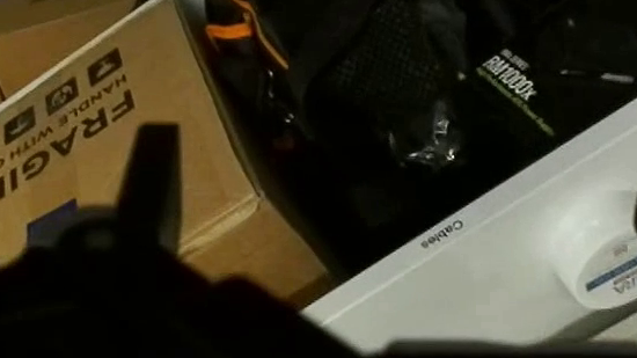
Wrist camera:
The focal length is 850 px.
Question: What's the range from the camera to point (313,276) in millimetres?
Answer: 598

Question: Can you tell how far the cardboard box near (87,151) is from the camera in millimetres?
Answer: 693

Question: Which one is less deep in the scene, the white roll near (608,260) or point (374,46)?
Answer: white roll near (608,260)

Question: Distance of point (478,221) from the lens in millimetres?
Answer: 473

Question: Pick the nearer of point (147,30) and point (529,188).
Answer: point (529,188)

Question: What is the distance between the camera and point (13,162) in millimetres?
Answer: 736

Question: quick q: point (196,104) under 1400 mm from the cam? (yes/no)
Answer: yes

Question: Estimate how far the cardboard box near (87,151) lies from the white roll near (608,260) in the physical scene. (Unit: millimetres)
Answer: 414

